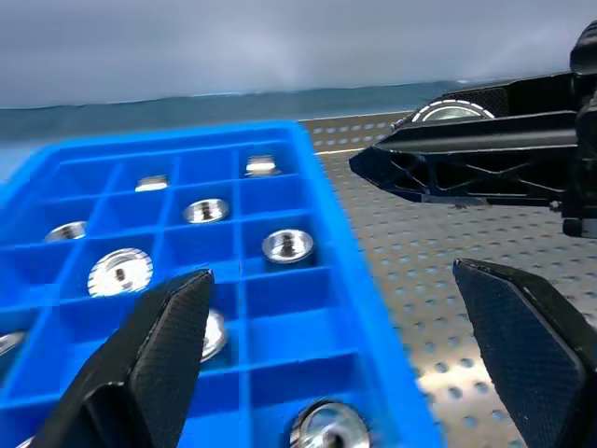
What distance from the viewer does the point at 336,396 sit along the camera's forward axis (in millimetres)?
184

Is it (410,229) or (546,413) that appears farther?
(410,229)

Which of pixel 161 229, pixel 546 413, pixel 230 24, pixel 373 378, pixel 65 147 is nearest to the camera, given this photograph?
pixel 546 413

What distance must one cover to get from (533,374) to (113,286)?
0.21m

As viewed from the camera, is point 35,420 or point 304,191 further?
point 304,191

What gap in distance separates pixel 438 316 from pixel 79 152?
31.3 centimetres

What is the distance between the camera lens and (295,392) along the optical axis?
0.587ft

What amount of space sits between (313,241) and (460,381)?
119 mm

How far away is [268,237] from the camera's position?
248 millimetres

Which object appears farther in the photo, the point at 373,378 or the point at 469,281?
the point at 373,378

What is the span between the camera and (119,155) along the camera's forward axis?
312mm

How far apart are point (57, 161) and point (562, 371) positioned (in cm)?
35.6

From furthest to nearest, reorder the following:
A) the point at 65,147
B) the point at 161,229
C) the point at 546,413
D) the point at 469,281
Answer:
the point at 65,147 → the point at 161,229 → the point at 469,281 → the point at 546,413

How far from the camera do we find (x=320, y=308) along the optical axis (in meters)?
0.23

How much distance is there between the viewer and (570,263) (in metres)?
0.28

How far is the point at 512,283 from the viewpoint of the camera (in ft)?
0.26

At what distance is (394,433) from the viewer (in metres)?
0.12

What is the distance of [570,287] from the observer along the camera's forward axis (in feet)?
0.85

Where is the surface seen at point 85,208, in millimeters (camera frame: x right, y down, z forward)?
(-164, -14, 278)

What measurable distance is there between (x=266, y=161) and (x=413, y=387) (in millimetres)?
225

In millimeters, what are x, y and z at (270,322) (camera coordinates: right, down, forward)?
(-18, 58, 221)

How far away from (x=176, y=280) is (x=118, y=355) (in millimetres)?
28

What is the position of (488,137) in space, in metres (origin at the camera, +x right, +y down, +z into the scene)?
(0.059, -0.028, 0.113)
